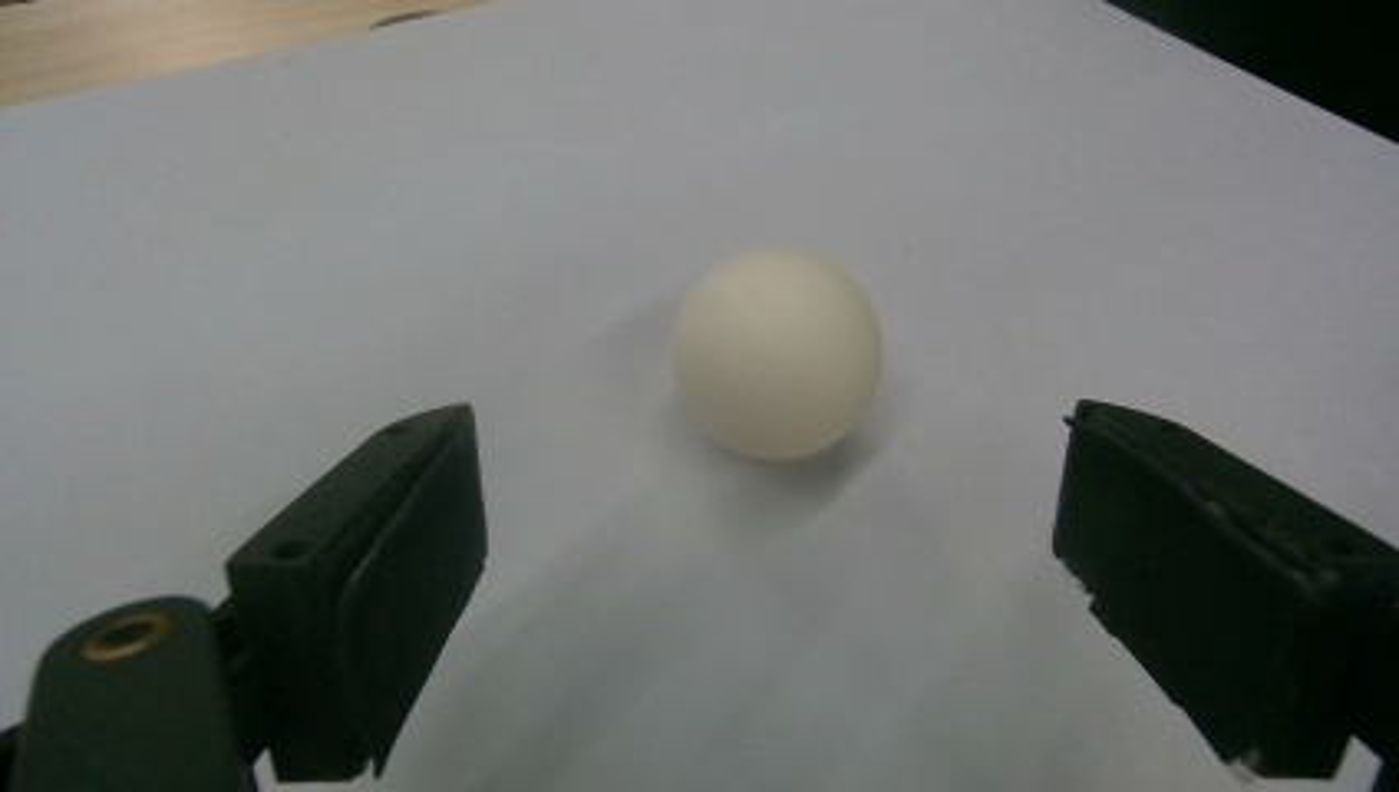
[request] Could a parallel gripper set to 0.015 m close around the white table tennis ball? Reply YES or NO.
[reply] NO.
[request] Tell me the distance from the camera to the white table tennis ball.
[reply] 0.121 m or so.
